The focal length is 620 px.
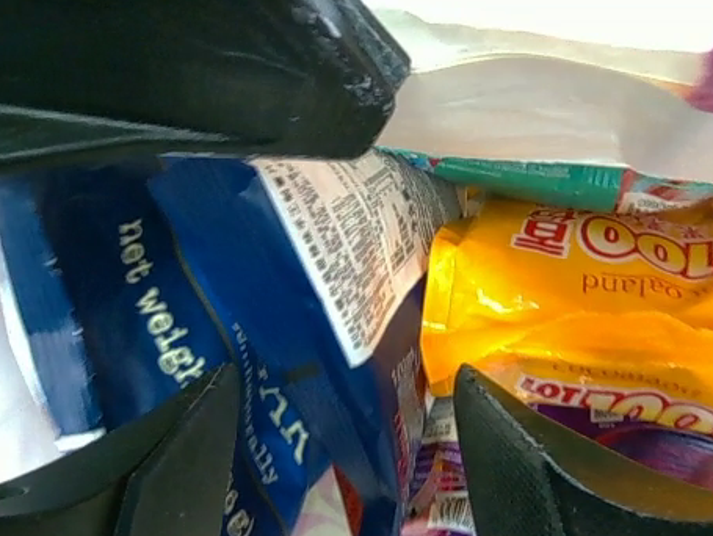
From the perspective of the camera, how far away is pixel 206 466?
115 millimetres

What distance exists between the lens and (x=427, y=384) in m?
0.208

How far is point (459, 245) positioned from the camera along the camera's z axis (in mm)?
195

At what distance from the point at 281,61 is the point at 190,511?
0.248ft

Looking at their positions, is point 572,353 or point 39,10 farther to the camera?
point 572,353

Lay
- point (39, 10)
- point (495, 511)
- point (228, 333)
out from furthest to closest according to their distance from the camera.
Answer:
point (228, 333), point (495, 511), point (39, 10)

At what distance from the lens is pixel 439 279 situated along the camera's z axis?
191mm

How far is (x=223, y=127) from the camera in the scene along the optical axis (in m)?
0.076

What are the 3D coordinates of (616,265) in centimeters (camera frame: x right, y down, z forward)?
(7.9, -0.1, 18.7)

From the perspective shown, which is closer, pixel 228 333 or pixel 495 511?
pixel 495 511

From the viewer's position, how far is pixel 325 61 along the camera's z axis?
0.226 feet

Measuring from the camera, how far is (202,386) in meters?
0.126

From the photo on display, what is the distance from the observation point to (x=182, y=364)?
0.531 feet

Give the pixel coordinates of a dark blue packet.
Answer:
(259,380)

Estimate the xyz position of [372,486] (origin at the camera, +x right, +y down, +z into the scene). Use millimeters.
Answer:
(4, 61, 170)

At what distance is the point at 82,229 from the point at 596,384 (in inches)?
5.89

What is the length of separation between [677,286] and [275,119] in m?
0.149

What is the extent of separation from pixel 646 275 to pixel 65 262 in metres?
0.161

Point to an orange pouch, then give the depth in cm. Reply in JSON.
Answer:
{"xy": [618, 301], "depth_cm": 17.8}
